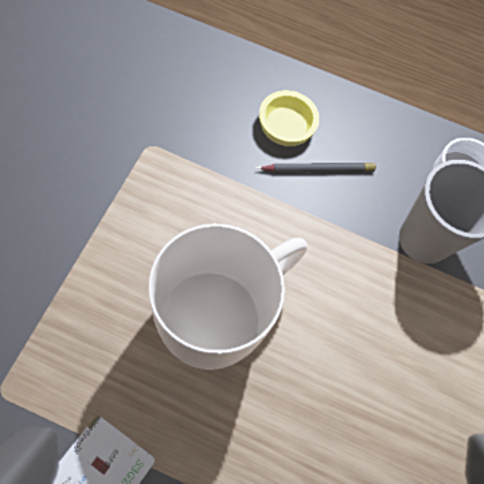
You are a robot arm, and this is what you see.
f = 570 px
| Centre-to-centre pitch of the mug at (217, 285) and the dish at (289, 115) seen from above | 20.0 cm |
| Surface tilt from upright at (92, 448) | 90 deg |
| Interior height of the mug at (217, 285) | 8.4 cm |
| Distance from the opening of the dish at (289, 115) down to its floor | 1.4 cm |
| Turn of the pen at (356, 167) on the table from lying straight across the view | 4 deg |
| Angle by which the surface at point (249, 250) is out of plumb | 1 deg |
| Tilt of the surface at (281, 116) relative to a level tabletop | 1 deg |
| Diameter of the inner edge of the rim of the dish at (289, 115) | 4.5 cm |
